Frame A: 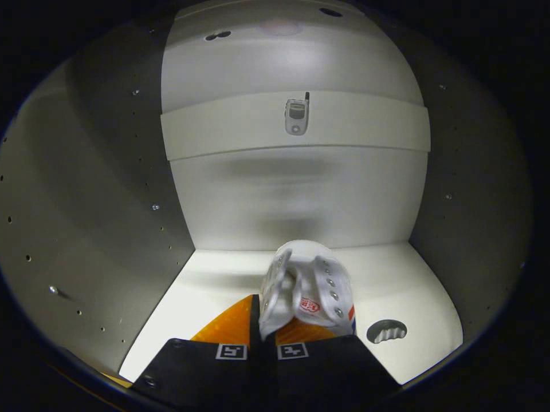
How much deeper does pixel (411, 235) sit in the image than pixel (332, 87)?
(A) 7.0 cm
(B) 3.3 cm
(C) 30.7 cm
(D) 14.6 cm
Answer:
A
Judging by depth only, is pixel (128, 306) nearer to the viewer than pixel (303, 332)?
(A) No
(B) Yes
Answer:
A
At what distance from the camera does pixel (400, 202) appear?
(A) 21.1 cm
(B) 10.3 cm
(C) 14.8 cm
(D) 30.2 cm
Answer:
A
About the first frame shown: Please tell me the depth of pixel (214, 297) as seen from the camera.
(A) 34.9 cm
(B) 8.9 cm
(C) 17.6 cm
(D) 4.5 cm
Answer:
C
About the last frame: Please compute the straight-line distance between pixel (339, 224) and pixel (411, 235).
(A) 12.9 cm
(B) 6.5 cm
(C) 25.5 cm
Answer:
A
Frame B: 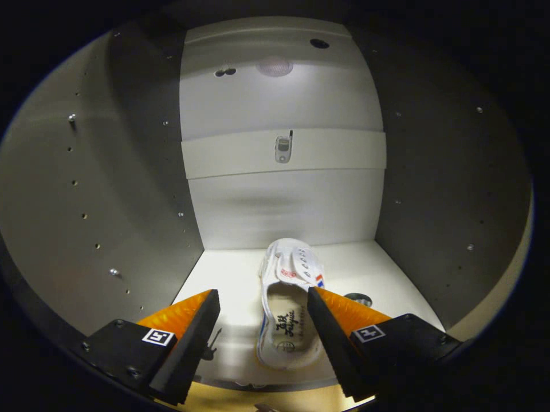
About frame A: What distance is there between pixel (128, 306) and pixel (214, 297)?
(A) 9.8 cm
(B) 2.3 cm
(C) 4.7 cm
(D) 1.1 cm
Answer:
A
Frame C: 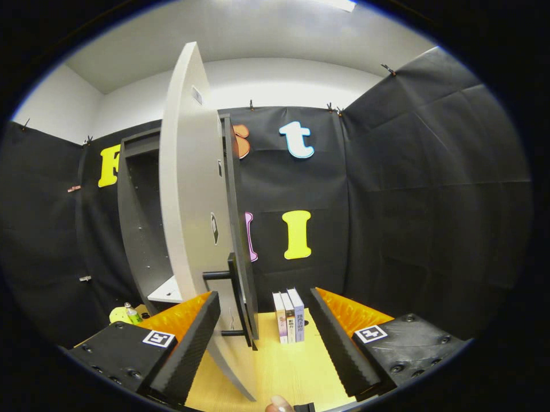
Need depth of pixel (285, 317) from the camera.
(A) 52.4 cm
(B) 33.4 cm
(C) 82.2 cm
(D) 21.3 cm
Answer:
A
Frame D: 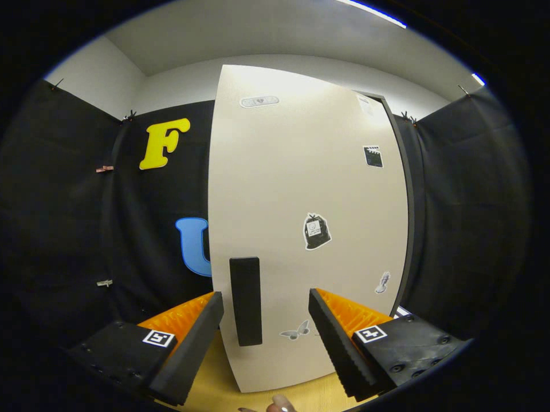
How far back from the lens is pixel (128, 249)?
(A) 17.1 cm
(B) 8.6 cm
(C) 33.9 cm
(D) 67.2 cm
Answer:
D
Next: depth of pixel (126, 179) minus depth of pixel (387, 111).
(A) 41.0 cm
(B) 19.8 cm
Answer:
A
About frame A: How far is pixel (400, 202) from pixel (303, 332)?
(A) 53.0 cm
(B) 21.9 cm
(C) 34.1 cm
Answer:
B
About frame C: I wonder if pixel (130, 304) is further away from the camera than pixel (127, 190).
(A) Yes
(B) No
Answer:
A
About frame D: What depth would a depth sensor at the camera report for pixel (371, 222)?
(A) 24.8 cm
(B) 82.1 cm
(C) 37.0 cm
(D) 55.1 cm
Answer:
A
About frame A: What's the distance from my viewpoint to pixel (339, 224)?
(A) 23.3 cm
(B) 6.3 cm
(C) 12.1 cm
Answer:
A
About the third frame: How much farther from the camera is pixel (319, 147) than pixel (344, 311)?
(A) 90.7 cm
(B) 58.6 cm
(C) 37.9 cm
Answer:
A
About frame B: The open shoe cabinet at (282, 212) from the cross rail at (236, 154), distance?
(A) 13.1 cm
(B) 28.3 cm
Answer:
A
